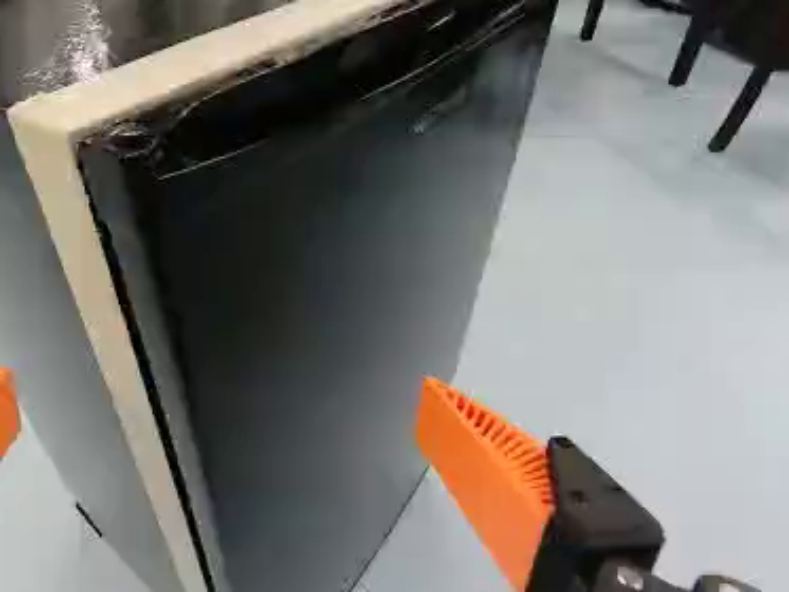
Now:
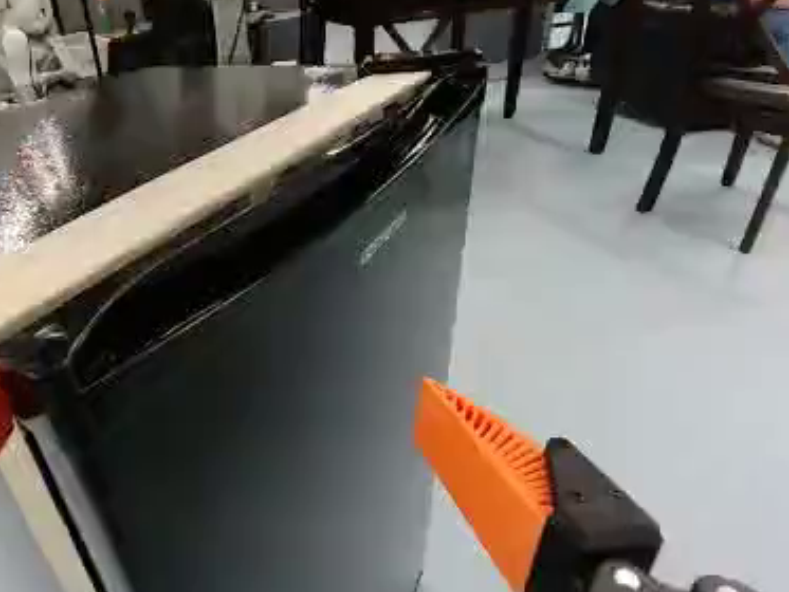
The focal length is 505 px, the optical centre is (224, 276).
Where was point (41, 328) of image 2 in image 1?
[124, 126]
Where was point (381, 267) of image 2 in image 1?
[432, 142]
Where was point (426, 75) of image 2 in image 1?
out of view
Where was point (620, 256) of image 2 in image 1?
[680, 195]
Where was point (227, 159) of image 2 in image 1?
[292, 14]
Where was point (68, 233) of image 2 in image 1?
[147, 63]
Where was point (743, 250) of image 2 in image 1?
out of view
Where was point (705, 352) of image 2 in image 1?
[750, 296]
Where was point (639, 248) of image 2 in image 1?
[702, 188]
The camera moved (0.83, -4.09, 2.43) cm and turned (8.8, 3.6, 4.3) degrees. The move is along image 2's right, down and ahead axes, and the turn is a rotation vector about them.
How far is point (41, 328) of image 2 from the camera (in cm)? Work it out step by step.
Same point in image 1: (124, 126)
Lens distortion: small
Corrected for the turn = (124, 126) rotated by (-8.8, -3.6, -4.3) degrees = (86, 215)
Shift in y = 215 - 328 = -113 px
Pixels from centre = 215 - 276 = -61 px
Depth = (focal length * move down - pixels from centre * move ahead) / shift = (505 * (-4.09) - (-61) * 2.43) / (-113) = (-2065.45 - (-148.23)) / (-113) = -1917.22 / (-113) = 17.0 cm
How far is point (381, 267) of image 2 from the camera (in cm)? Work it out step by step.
Same point in image 1: (432, 142)
Lens distortion: small
Corrected for the turn = (432, 142) rotated by (-8.8, -3.6, -4.3) degrees = (383, 211)
Shift in y = 211 - 267 = -56 px
Pixels from centre = 211 - 276 = -65 px
Depth = (focal length * move down - pixels from centre * move ahead) / shift = (505 * (-4.09) - (-65) * 2.43) / (-56) = (-2065.45 - (-157.95)) / (-56) = -1907.5 / (-56) = 34.1 cm
